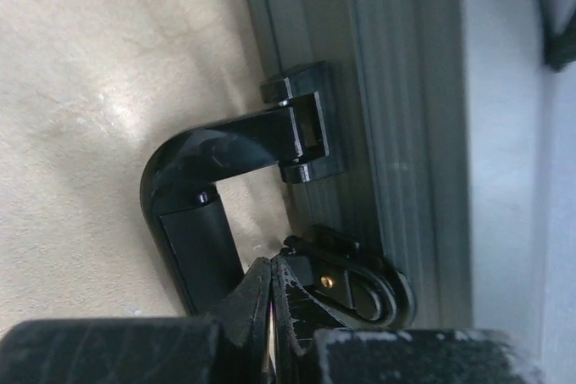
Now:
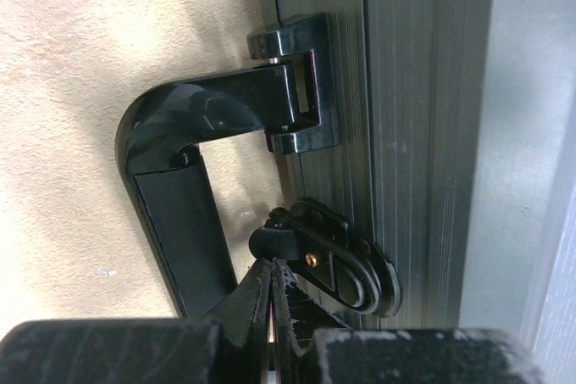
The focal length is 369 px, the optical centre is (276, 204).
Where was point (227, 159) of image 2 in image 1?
[239, 196]
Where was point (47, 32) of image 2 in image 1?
[82, 94]
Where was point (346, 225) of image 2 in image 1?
[356, 244]
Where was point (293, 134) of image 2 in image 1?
[304, 165]
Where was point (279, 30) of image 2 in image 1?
[287, 78]
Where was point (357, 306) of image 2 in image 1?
[375, 319]
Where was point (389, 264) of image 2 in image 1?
[401, 275]
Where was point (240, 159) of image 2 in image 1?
[251, 196]
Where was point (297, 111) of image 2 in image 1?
[304, 146]
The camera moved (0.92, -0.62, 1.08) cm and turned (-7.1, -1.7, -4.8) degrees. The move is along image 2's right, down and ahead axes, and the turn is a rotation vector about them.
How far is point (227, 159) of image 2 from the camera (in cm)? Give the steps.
Match in image 1: (239, 196)
Lens distortion: small
Corrected for the turn = (239, 196) rotated by (7.1, 1.7, 4.8) degrees = (252, 147)
Disparity in x = 252 − 227 = 25 px
Pixels from centre = 252 − 276 = -24 px
Depth = (focal length × move right − pixels from centre × move ahead) ÷ disparity = (369 × 0.92 − (-24) × 1.08) ÷ 25 = (339.48 − (-25.92)) ÷ 25 = 365.4 ÷ 25 = 14.6 cm
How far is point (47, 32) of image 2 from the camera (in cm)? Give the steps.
Match in image 1: (82, 94)
Lens distortion: small
Corrected for the turn = (82, 94) rotated by (7.1, 1.7, 4.8) degrees = (99, 28)
Disparity in x = 99 − 47 = 52 px
Pixels from centre = 99 − 276 = -177 px
Depth = (focal length × move right − pixels from centre × move ahead) ÷ disparity = (369 × 0.92 − (-177) × 1.08) ÷ 52 = (339.48 − (-191.16)) ÷ 52 = 530.64 ÷ 52 = 10.2 cm
